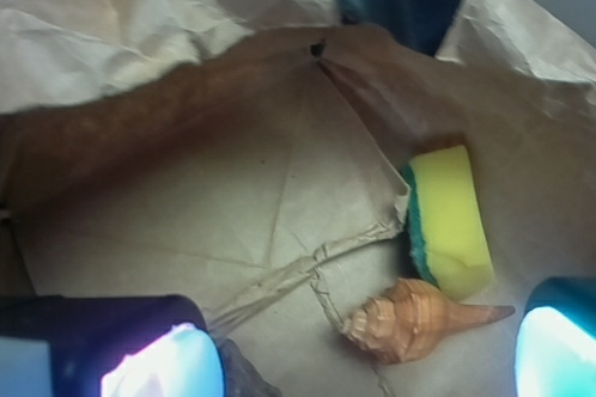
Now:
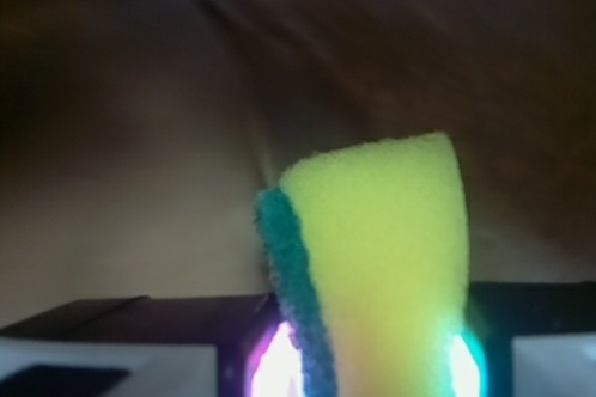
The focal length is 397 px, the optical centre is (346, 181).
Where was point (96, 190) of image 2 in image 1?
[266, 164]
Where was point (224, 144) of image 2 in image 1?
[335, 137]
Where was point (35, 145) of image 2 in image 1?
[225, 137]
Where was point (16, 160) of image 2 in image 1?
[214, 146]
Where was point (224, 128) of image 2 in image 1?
[334, 128]
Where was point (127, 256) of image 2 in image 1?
[289, 200]
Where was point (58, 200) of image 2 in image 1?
[245, 169]
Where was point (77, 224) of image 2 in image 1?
[258, 183]
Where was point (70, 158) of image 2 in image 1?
[247, 145]
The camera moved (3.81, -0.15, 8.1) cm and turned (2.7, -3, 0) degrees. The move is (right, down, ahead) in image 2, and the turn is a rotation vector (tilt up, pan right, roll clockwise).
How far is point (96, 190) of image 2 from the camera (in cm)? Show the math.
Match in image 1: (266, 164)
Lens distortion: too large to triangulate
Depth by eye ≈ 9.9 cm
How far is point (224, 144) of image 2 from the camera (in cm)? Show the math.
Match in image 1: (335, 137)
Lens distortion: small
With the camera's turn undone = (335, 137) rotated by (-2.7, 3, 0) degrees = (356, 156)
Disparity in x = 356 - 224 = 132 px
Pixels from centre = 356 - 346 = 10 px
Depth = (focal length × move right - pixels from centre × move ahead) / disparity = (397 × 3.81 - 10 × 8.1) / 132 = (1512.57 - 81) / 132 = 1431.57 / 132 = 10.8 cm
